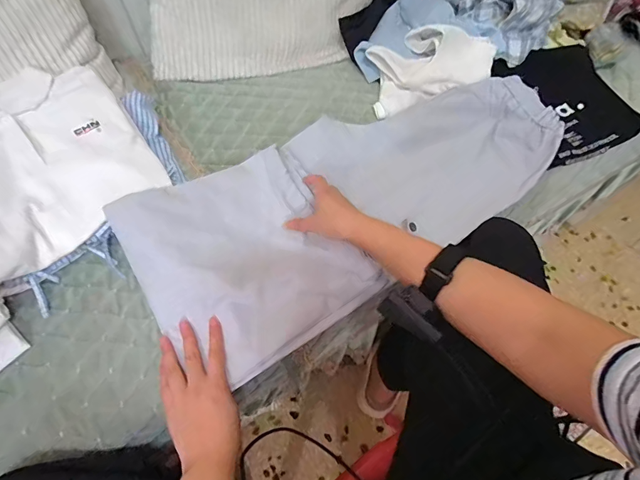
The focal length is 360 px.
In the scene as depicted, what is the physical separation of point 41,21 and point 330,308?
2.176 feet

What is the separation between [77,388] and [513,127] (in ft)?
2.53

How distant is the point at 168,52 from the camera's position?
71.3 centimetres

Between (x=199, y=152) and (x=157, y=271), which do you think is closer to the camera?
(x=157, y=271)

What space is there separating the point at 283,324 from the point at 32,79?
55.7 cm

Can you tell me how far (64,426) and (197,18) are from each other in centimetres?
69.1

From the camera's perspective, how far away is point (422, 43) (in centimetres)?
75.9

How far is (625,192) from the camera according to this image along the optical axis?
1207mm

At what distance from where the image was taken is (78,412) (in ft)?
1.40

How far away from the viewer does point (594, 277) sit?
1073 millimetres

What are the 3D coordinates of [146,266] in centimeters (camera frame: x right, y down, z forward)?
(-22.5, 3.5, 47.4)

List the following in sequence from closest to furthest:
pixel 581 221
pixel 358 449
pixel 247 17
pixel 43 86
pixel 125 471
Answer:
pixel 125 471 < pixel 43 86 < pixel 247 17 < pixel 358 449 < pixel 581 221

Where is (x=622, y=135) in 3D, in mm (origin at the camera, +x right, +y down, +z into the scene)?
(591, -204, 714)

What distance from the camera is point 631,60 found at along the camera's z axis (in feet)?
2.67

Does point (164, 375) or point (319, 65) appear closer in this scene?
point (164, 375)

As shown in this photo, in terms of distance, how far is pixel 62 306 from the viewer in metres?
0.49

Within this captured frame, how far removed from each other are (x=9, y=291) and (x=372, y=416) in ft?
2.35

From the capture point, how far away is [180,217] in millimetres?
517

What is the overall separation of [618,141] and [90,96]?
95.7cm

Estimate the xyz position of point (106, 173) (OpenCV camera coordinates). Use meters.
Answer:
(-0.318, -0.099, 0.543)

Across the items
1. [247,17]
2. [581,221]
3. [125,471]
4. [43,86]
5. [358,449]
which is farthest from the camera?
[581,221]

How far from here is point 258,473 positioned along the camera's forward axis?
769 mm

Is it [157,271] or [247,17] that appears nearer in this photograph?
[157,271]
